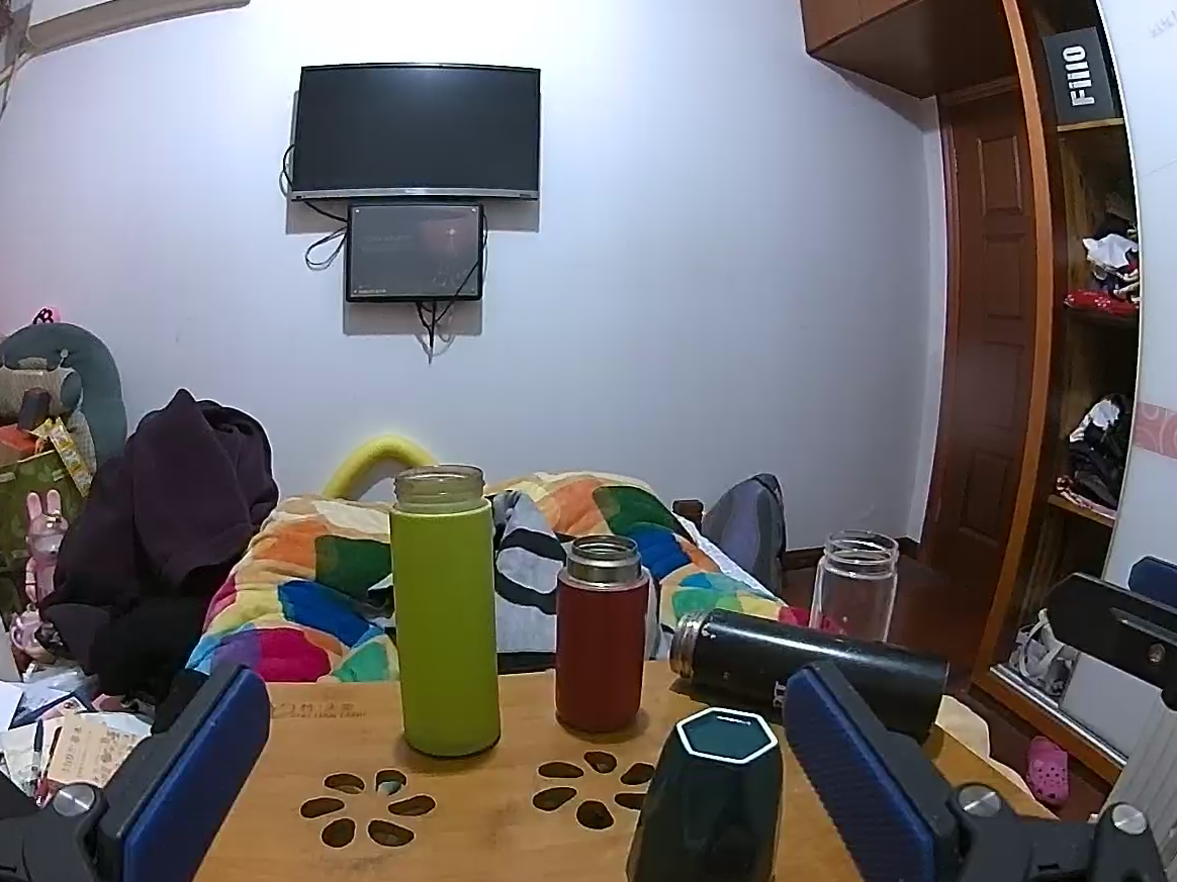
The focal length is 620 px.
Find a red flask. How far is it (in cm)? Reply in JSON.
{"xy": [602, 647], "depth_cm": 38.9}
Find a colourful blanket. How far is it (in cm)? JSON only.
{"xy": [325, 586], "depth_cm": 85.8}
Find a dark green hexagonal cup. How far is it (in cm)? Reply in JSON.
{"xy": [711, 816], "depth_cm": 22.5}
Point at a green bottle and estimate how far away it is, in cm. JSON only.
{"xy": [445, 611], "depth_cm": 35.6}
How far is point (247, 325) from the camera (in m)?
1.69
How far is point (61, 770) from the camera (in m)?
0.51
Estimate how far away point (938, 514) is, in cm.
220.4
